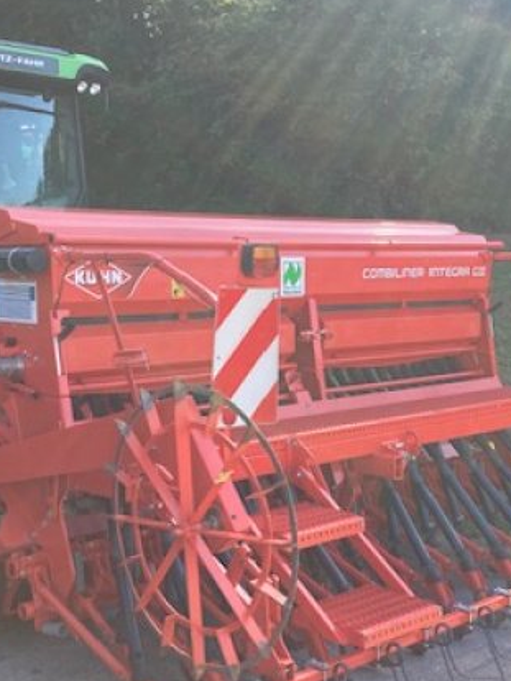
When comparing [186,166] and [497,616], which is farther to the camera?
[186,166]

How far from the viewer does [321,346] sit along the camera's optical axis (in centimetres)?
419

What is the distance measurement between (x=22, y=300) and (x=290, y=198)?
792 centimetres

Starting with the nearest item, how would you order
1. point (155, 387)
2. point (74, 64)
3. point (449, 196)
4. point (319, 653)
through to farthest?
1. point (319, 653)
2. point (155, 387)
3. point (74, 64)
4. point (449, 196)

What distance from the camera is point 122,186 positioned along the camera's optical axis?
11960mm

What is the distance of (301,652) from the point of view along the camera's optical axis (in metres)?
3.47

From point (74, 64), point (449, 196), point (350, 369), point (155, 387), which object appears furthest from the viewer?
point (449, 196)

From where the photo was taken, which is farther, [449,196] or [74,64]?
[449,196]

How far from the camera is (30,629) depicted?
4064mm

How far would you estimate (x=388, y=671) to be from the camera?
365 centimetres

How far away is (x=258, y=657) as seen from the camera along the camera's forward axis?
9.12 feet

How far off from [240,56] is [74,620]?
8.08 meters

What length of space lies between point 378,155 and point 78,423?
8.12 m

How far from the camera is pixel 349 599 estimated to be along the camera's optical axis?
3361 millimetres

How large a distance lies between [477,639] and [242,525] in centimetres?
145

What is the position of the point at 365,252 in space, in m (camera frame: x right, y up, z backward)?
(0.44, 0.35, -4.29)

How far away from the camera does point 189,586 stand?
112 inches

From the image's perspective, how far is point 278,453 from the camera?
343 cm

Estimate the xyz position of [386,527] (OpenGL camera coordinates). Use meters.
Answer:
(0.52, -0.74, -4.19)

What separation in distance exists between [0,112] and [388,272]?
234 centimetres

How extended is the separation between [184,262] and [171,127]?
7.89m

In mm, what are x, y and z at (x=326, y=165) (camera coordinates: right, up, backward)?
(734, 1812, -11084)
